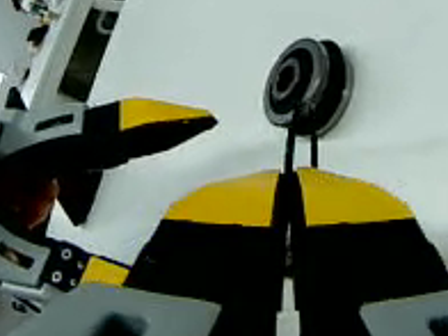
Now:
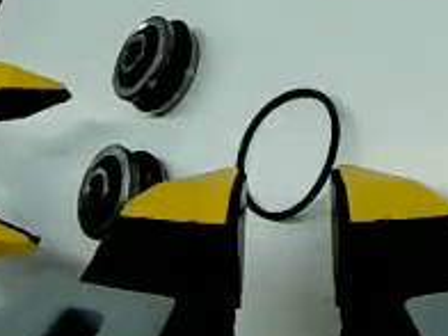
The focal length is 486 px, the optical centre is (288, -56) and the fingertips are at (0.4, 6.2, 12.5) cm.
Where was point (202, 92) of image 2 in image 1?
[361, 111]
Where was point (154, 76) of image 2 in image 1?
[312, 100]
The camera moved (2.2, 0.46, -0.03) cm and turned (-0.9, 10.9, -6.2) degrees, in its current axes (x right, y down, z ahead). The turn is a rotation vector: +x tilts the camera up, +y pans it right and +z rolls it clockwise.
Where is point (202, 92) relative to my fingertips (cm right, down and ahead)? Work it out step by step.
Same point in image 1: (361, 111)
Lens distortion: too large to triangulate
Depth by eye ≈ 18.9 cm
Right of the camera ≈ -3.5 cm
Down from the camera ≈ 6.0 cm
Offset = (right, down, depth) - fingertips = (-3.5, 6.0, 18.9) - (0.4, 6.2, 12.5) = (-3.9, -0.2, 6.4) cm
Between the fingers? no
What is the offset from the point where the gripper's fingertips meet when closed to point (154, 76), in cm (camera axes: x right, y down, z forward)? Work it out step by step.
Same point in image 1: (312, 100)
Lens distortion: too large to triangulate
Depth by eye ≈ 18.8 cm
Right of the camera ≈ -5.5 cm
Down from the camera ≈ 5.4 cm
Offset = (right, down, depth) - fingertips = (-5.5, 5.4, 18.8) - (0.4, 6.2, 12.5) = (-5.9, -0.8, 6.3) cm
Between the fingers? no
